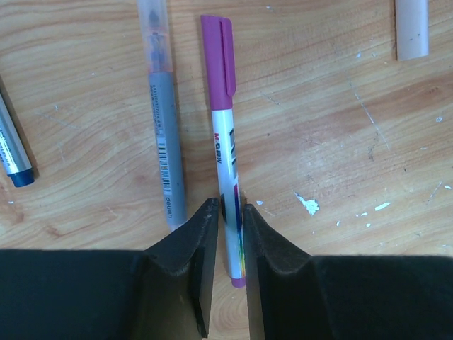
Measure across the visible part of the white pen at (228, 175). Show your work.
Real span ≈ 14.3 cm
Edges: (216, 16), (237, 287)
Span in pixels = √((237 - 216)² + (287 - 16)²) = 272 px
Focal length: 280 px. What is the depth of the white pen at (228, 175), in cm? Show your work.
Depth = focal length × real span / span in pixels = 280 × 14.3 / 272 = 14.7 cm
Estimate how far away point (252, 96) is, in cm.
13.7
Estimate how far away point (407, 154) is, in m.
0.149
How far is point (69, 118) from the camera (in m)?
0.137
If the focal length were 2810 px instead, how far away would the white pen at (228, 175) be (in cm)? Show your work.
Depth = focal length × real span / span in pixels = 2810 × 14.3 / 272 = 147.7 cm
